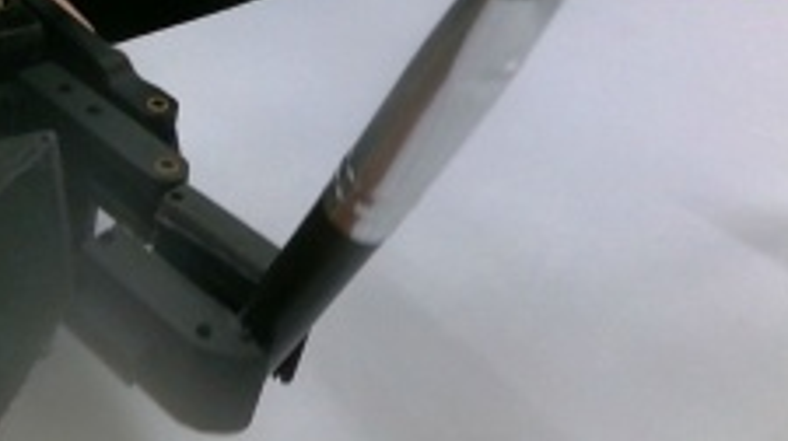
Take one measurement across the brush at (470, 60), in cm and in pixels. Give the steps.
Physical size ≈ 1.1 cm
Edges: (432, 31), (504, 86)
Apparent size = sqrt((504 - 432)^2 + (86 - 31)^2) = 91 px
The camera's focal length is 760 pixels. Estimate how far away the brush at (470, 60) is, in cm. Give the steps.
Distance = focal length * physical size / apparent size = 760 * 1.1 / 91 = 9.2 cm
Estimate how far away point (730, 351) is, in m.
0.235
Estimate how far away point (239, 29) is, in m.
0.475
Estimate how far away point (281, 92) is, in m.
0.404
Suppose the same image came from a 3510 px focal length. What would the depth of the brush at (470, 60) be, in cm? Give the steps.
Distance = focal length * physical size / apparent size = 3510 * 1.1 / 91 = 42.4 cm
